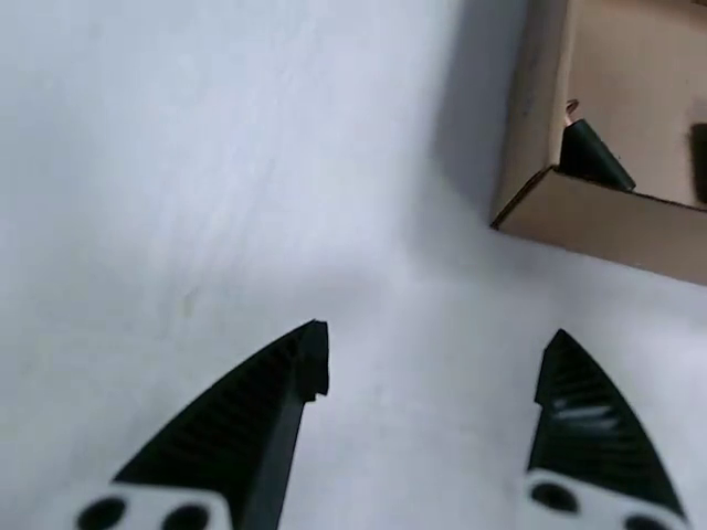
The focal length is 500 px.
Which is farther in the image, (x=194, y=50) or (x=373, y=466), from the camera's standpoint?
(x=194, y=50)

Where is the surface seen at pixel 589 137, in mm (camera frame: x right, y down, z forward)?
(93, -50, 198)

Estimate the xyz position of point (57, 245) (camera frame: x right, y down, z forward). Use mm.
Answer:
(-110, -7, 187)

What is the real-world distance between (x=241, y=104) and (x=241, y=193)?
43 millimetres

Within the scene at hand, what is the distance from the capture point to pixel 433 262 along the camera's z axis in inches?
7.75

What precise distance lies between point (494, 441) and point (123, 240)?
6.09 inches

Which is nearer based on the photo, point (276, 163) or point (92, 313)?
point (92, 313)

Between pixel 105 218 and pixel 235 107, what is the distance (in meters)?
0.070

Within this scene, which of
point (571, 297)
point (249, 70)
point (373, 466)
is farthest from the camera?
point (249, 70)

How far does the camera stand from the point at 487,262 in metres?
0.199

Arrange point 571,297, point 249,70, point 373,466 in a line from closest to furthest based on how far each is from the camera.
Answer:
point 373,466 → point 571,297 → point 249,70

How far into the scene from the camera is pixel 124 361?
174mm

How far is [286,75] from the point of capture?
0.222 metres

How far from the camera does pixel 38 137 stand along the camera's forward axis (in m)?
0.201

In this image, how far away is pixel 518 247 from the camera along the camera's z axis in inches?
7.95

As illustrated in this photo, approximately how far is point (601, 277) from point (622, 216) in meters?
0.039

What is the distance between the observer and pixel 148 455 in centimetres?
8.5

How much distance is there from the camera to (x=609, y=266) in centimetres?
20.2

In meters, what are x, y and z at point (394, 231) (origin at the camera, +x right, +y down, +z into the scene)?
(0.016, -0.013, 0.200)

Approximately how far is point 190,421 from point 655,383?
0.564 feet

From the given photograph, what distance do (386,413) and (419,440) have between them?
0.014m

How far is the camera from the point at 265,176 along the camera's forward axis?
0.669 feet
